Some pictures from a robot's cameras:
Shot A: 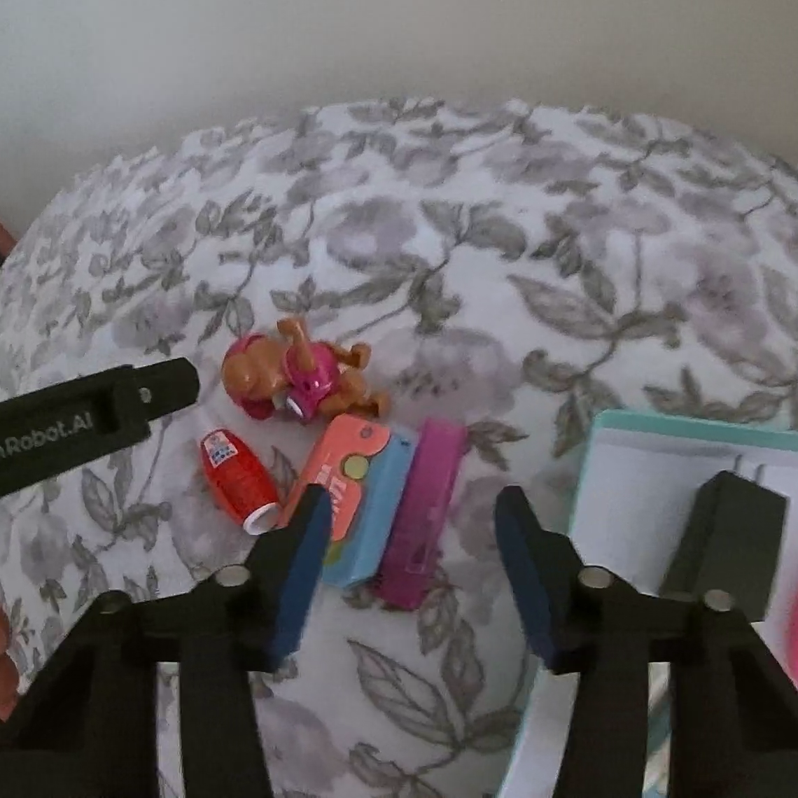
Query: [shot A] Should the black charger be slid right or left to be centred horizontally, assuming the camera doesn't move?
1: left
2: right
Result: 1: left
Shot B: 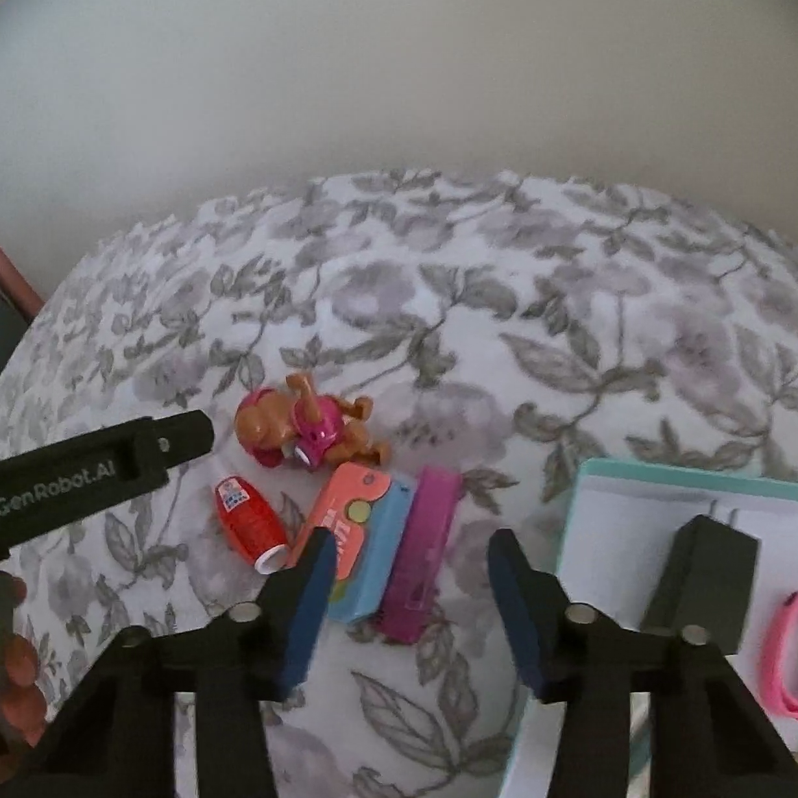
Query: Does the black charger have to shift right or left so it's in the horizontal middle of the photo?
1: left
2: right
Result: 1: left
